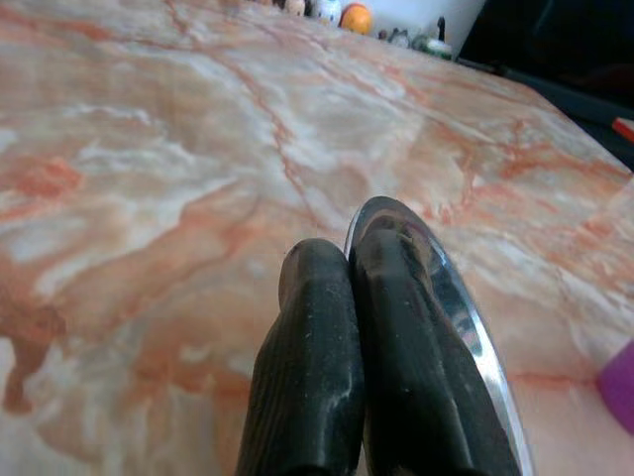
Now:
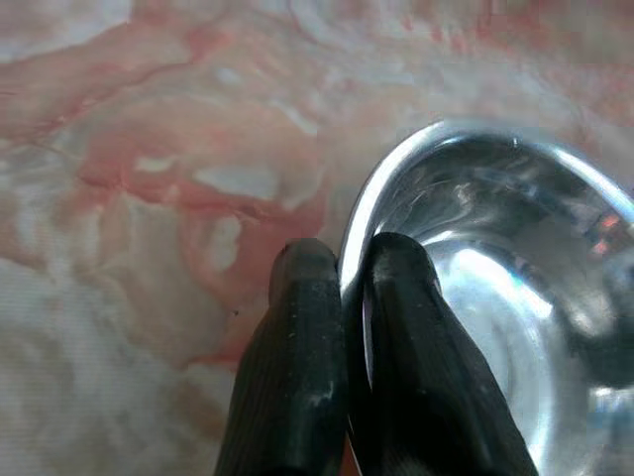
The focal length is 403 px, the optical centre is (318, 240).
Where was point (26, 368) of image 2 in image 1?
out of view
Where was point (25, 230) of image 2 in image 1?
[87, 427]
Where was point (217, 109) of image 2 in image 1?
[248, 298]
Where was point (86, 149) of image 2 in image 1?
[141, 344]
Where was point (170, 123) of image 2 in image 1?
[210, 314]
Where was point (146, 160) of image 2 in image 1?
[189, 351]
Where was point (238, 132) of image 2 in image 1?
[266, 319]
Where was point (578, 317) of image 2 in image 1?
out of view
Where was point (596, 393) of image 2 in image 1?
out of view
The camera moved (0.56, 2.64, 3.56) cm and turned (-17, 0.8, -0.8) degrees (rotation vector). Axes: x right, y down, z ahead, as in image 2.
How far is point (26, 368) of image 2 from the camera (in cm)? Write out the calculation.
In image 1: out of view, so can't triangulate
Estimated depth ≈ 11.7 cm
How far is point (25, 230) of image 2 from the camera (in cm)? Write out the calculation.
In image 1: (87, 427)
Lens distortion: small
With the camera's turn undone = (87, 427) rotated by (17, -0.8, 0.8) degrees = (98, 294)
Shift in x = 98 − 25 = 73 px
Pixels from centre = 98 − 318 = -220 px
Depth = (focal length × move right − pixels from centre × move ahead) ÷ shift = (403 × 0.56 − (-220) × 3.56) ÷ 73 = (225.68 − (-783.2)) ÷ 73 = 1008.88 ÷ 73 = 13.8 cm
